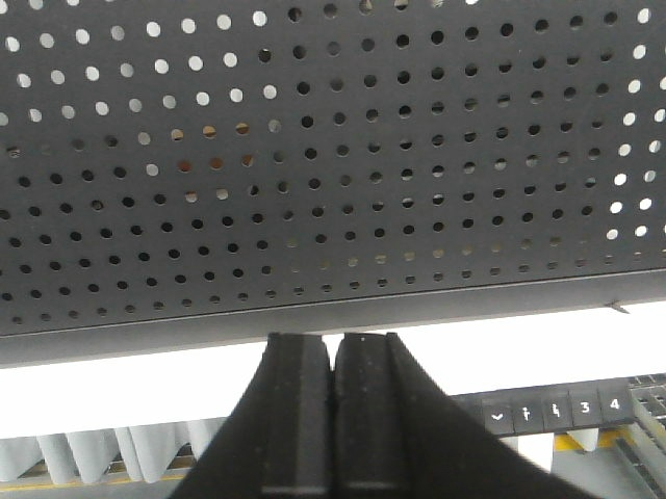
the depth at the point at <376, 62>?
~9 in
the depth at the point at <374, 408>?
~3 in
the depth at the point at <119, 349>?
~12 in
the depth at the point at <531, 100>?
~10 in
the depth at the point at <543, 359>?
~11 in
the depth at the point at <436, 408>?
~3 in
